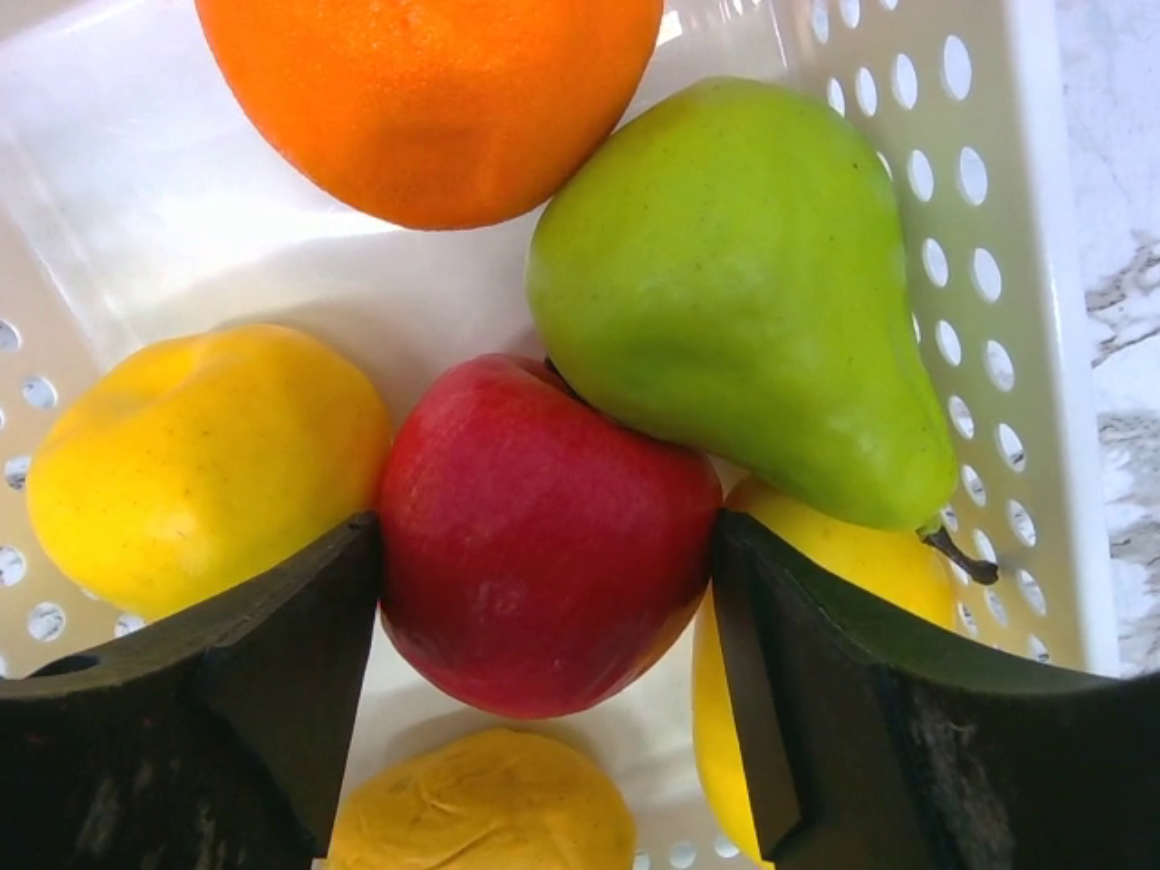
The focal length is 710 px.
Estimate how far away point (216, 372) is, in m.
0.140
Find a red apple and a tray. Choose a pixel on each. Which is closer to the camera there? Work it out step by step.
Red apple: at (544, 479), depth ≈ 12.3 cm
Tray: at (1061, 272), depth ≈ 9.1 cm
Comparison: 9.1 < 12.3
Closer: tray
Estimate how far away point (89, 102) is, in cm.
16.4
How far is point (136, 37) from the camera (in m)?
0.158
